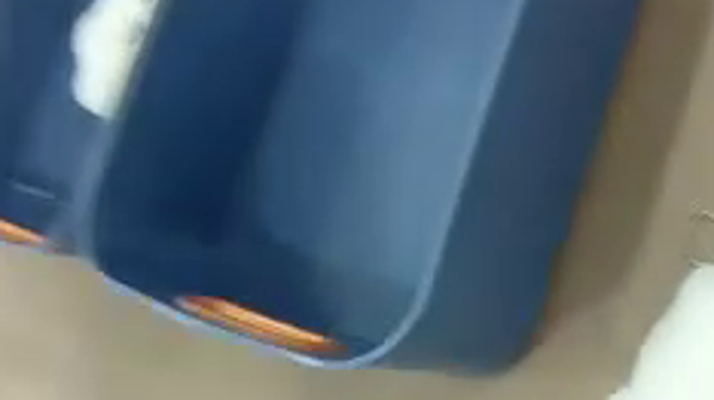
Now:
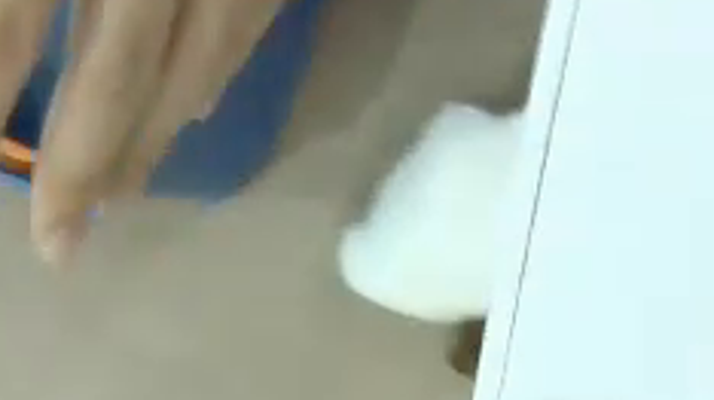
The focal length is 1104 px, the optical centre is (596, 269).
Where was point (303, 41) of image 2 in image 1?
[561, 221]
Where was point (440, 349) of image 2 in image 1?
out of view
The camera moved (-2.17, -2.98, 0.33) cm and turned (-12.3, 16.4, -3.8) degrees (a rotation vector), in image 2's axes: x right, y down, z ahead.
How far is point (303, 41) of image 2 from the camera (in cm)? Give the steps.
In image 1: (561, 221)
Lens distortion: too large to triangulate
Depth ≈ 40.7 cm
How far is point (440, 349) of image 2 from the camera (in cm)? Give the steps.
In image 1: out of view, so can't triangulate
Depth ≈ 41.0 cm
